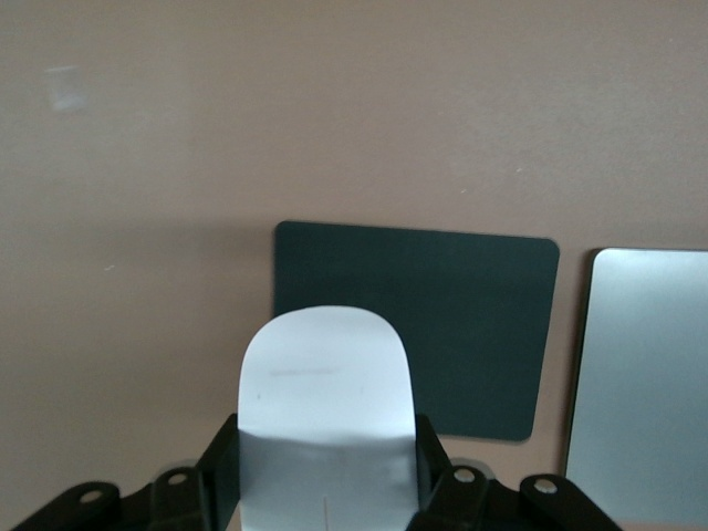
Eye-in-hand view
**The surface at (406, 410) or the surface at (428, 187): which one is farther away from the camera?**
The surface at (428, 187).

**The surface at (346, 335) or the surface at (199, 253): which one is farther away from the camera?**
The surface at (199, 253).

**The surface at (131, 128) or the surface at (42, 397): which one is farther away from the camera?**
The surface at (42, 397).

**How far would I have to move to get from the surface at (51, 342) to the surface at (428, 187) in a straight line in cm? Roughly is fine.**
33 centimetres.

**Find the real distance, not the image one, between the surface at (406, 410) and the surface at (42, 397). Give it in cm. Roughly is fine.**
37 centimetres.

**How much distance separates the camera from the surface at (51, 342) in cm? Roughly is fine.**
35 centimetres.

